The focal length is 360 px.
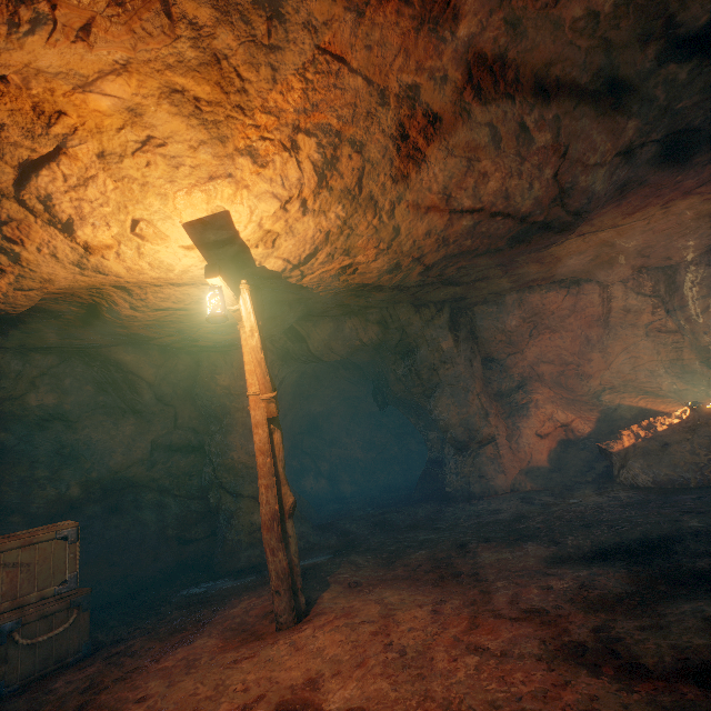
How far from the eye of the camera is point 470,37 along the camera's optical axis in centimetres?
355

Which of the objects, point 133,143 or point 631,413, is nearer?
point 133,143

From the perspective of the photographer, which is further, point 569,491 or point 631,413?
point 631,413

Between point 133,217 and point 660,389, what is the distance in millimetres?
13180

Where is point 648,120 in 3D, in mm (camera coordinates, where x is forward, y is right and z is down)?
(4410, 3631, -2915)

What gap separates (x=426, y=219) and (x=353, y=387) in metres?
11.0

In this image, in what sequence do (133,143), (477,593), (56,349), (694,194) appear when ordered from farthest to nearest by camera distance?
(56,349) > (694,194) > (477,593) > (133,143)

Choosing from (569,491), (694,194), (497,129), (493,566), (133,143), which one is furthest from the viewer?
(569,491)

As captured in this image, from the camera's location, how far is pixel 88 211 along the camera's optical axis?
3711mm

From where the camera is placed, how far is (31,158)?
3.22 meters

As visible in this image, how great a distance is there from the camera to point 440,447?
11.9m

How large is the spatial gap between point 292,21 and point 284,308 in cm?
482

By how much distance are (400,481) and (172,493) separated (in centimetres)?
1043

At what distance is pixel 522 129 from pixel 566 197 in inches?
46.9

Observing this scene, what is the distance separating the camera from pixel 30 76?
2.58 m

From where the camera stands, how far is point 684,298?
9961 millimetres

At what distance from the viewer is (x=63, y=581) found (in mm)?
4773

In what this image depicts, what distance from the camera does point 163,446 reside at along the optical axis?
29.4 ft

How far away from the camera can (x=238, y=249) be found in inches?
187

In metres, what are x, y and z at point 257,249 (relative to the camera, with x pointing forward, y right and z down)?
(4.88, -1.35, -1.45)

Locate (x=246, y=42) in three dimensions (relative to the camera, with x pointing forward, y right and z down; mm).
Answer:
(2965, -913, -2608)

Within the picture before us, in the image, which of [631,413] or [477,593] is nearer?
[477,593]

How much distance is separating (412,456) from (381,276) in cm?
1344
